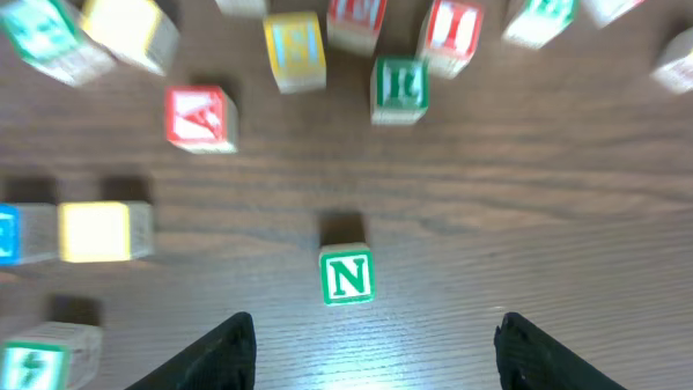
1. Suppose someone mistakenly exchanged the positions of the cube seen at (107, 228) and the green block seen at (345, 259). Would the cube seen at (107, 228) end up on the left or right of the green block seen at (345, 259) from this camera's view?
Right
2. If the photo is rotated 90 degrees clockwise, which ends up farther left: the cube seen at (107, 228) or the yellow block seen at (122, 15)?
The cube
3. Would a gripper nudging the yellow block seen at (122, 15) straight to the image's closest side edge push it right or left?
Left
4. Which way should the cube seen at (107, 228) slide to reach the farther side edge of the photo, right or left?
Right
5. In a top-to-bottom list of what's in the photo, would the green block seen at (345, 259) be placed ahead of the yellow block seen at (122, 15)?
No
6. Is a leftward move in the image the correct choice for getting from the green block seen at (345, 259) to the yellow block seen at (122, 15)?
Yes
